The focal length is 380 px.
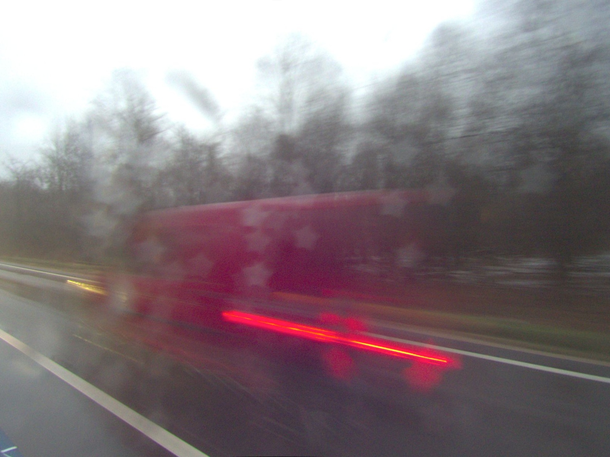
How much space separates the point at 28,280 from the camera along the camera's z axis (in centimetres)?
1190

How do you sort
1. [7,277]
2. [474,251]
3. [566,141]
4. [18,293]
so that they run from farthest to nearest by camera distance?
[7,277] > [566,141] > [18,293] > [474,251]

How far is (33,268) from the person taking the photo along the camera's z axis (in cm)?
1701

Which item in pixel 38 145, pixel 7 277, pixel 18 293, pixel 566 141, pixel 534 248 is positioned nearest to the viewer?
pixel 534 248

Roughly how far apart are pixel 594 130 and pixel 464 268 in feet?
40.1

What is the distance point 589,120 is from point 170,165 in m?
27.5

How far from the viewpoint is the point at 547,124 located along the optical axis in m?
9.24

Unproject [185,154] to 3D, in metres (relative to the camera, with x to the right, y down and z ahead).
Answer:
(-11.12, -6.64, 34.44)

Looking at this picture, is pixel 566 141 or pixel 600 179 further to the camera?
pixel 566 141

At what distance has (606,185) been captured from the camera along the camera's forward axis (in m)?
10.7

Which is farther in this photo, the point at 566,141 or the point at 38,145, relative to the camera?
the point at 38,145

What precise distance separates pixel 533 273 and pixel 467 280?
0.97 feet

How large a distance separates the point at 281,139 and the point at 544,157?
12075mm

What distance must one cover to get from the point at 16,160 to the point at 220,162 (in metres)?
30.6

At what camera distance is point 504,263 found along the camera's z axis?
198cm

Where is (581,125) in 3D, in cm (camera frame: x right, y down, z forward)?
(788, -287, 1144)

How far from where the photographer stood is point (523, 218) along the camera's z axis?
6.48 feet

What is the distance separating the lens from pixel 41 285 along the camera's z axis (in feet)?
35.5

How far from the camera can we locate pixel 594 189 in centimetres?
1083

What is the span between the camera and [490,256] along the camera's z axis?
203 cm

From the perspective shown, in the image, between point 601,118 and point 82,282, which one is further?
point 82,282

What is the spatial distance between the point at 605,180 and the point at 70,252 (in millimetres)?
30011

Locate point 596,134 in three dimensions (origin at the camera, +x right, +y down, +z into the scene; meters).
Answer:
(8.29, -2.61, 11.45)
